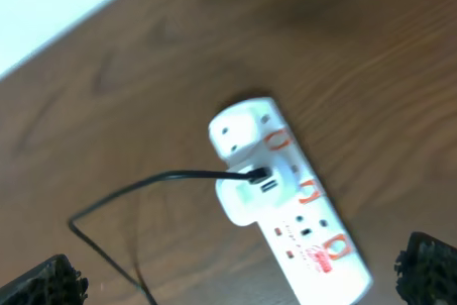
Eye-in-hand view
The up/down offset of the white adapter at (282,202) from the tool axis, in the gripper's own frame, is 8 cm down.
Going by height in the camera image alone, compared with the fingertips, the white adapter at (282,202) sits higher.
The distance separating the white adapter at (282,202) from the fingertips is 19 cm.
